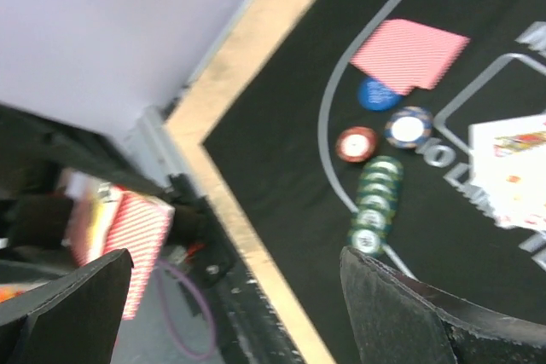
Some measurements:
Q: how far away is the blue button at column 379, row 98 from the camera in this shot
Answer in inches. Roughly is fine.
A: 17 inches from the camera.
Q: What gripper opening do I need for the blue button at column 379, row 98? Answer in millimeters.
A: 32 millimeters wide.
